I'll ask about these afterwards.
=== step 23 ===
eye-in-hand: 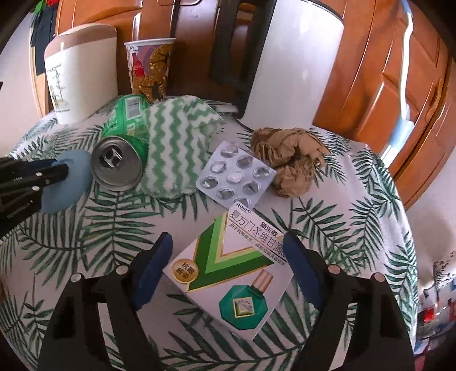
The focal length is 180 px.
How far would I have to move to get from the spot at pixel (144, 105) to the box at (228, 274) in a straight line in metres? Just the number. 0.212
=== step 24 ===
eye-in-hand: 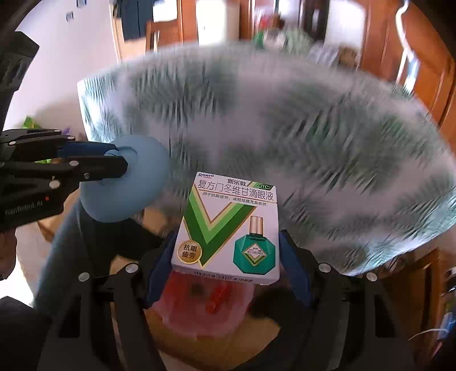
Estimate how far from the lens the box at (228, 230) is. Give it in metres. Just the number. 0.109
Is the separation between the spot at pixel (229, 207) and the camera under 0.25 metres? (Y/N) Y
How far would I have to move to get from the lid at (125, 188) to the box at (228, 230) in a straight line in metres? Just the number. 0.083
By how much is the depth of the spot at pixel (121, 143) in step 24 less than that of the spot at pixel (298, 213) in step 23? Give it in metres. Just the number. 0.026
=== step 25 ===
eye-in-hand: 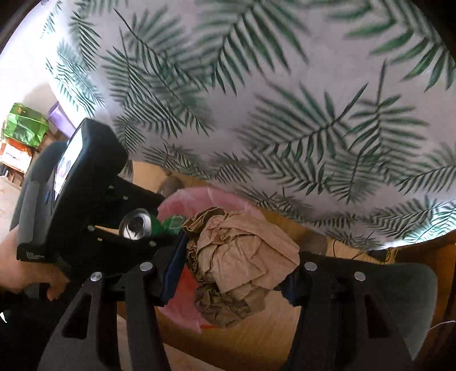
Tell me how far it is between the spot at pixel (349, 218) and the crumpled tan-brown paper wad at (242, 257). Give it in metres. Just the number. 0.231
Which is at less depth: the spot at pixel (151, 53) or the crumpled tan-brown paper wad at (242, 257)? crumpled tan-brown paper wad at (242, 257)
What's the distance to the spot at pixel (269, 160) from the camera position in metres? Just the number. 0.194
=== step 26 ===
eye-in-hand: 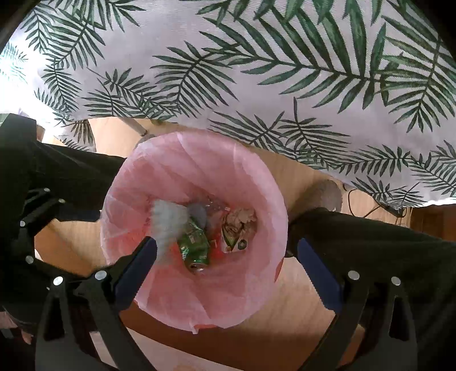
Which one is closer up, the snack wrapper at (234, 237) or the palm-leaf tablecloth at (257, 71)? palm-leaf tablecloth
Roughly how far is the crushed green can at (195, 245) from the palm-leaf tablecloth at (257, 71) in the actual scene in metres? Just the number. 0.370
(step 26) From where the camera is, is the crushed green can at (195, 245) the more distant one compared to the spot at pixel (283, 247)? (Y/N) Y
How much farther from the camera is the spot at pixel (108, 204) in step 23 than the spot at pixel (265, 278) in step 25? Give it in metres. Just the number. 0.070
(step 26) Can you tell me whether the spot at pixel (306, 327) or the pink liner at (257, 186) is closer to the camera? pink liner at (257, 186)
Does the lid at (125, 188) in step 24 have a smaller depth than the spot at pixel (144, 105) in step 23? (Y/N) Y
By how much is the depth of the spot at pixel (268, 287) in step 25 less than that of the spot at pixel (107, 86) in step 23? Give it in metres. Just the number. 0.189
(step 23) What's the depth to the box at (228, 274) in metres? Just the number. 0.095
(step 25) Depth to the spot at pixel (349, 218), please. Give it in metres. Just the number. 0.215
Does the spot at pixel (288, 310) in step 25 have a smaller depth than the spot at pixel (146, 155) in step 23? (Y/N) N
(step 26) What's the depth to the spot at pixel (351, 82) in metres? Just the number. 0.067
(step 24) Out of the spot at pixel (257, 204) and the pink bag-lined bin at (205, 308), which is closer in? spot at pixel (257, 204)
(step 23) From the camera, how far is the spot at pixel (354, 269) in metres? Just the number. 0.128
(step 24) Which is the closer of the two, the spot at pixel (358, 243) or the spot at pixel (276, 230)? spot at pixel (276, 230)
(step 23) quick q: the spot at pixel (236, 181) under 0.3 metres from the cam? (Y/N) Y
